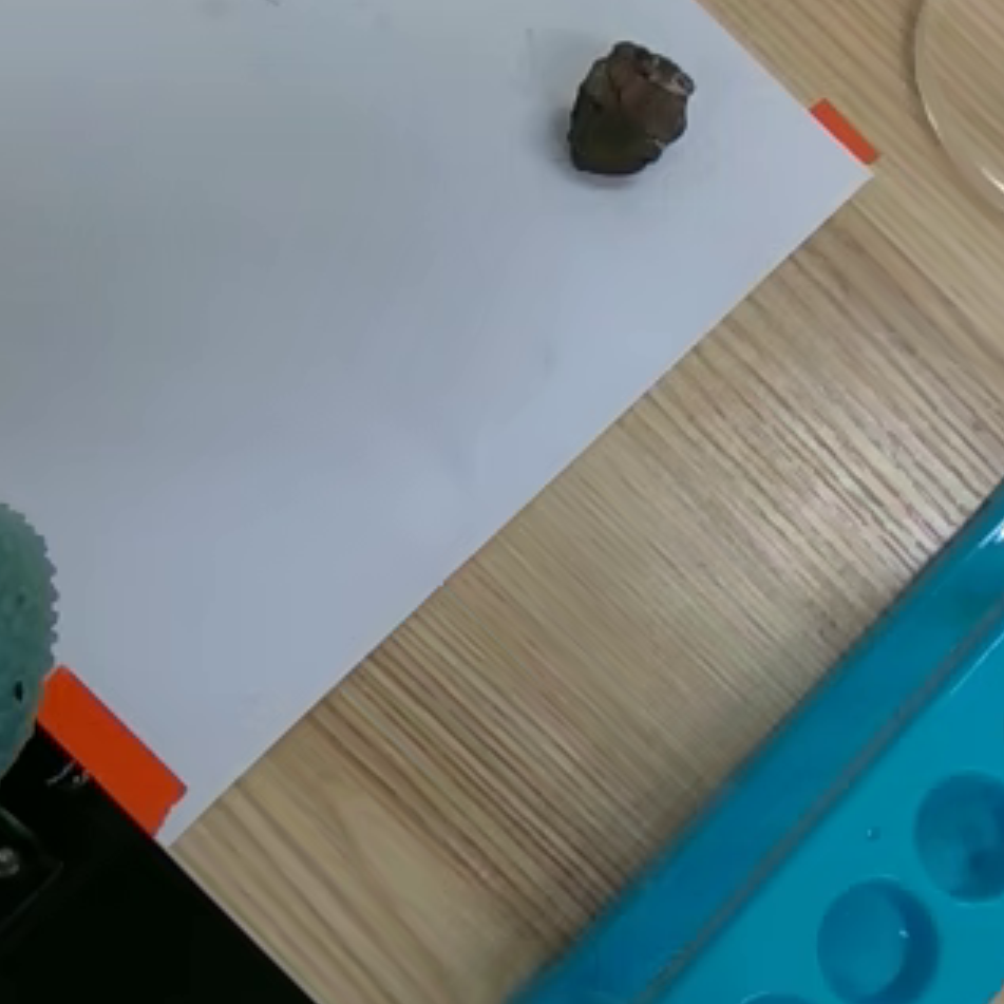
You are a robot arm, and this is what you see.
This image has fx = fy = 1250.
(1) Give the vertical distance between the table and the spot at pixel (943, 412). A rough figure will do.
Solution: 0 cm
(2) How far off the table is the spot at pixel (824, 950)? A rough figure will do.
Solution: 5 cm
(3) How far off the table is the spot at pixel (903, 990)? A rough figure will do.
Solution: 5 cm
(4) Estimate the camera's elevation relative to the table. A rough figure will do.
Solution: 26 cm
